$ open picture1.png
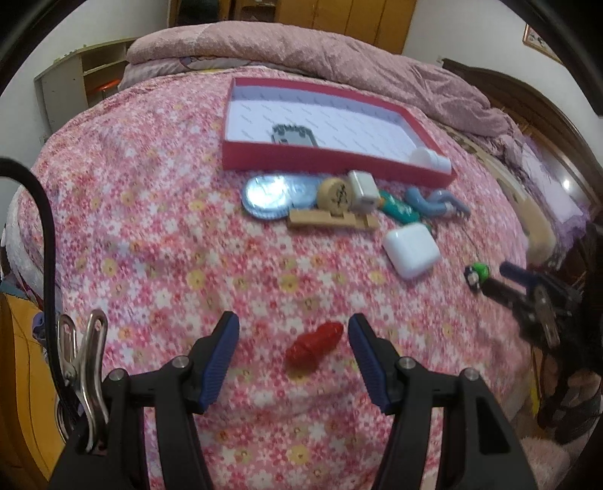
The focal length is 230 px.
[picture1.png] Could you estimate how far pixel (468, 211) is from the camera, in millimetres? 220 mm
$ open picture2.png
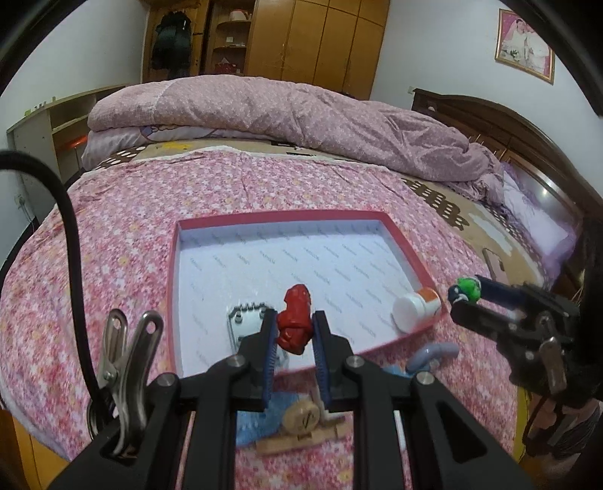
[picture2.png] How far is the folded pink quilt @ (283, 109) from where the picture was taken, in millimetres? 614 mm
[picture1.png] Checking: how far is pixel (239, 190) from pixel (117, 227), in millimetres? 104 mm
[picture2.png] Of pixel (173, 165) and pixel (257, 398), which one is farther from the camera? pixel (173, 165)
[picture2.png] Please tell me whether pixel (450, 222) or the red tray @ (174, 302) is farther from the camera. pixel (450, 222)
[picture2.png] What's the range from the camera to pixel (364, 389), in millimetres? 61 mm
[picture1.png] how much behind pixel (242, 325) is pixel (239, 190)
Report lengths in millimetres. 49 mm
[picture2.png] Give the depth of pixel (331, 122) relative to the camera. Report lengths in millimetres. 654 mm
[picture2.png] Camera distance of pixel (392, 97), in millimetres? 2063 mm
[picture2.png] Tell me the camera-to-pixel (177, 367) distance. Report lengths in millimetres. 149 mm
